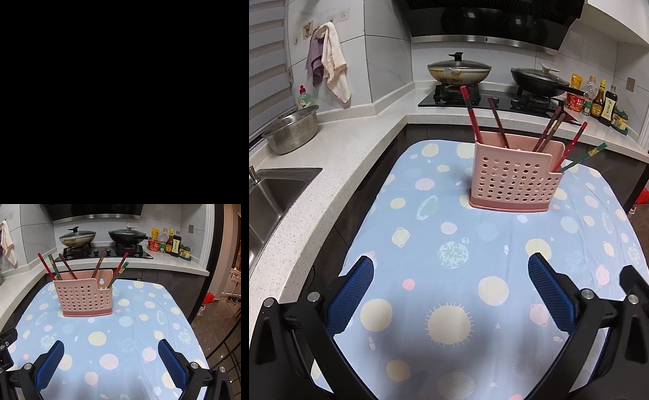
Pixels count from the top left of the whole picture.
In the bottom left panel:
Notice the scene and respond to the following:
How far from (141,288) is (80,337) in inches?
14.49

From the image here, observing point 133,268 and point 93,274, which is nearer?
point 93,274

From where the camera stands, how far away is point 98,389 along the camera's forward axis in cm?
20.7

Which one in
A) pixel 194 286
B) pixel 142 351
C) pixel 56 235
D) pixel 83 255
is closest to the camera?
pixel 142 351

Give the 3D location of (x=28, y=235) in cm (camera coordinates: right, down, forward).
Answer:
(-65.2, -51.1, 54.0)

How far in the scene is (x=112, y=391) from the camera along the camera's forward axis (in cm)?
20.6

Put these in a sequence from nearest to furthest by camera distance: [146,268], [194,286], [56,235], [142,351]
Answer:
[142,351] → [146,268] → [194,286] → [56,235]

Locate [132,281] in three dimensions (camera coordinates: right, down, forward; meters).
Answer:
(0.062, -0.099, 0.572)

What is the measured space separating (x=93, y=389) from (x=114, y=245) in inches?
48.93

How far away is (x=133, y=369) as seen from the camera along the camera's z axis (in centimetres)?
25.5

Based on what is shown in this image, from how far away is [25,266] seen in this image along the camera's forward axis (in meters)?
0.595

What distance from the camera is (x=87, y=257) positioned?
76.6 cm

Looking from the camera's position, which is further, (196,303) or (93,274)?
(196,303)

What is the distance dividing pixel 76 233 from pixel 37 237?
339mm

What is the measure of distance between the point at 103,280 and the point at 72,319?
17.4 centimetres

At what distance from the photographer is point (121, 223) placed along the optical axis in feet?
3.344

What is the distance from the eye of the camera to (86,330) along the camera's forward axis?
0.347 meters

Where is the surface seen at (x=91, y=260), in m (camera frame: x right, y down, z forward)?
(-0.188, -0.272, 0.716)

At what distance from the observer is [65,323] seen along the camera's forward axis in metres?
0.361

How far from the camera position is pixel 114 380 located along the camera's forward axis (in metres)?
0.229

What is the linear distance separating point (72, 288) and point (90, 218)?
1.044 m

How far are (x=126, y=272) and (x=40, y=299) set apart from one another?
1.788ft

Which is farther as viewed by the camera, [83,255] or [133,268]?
[83,255]
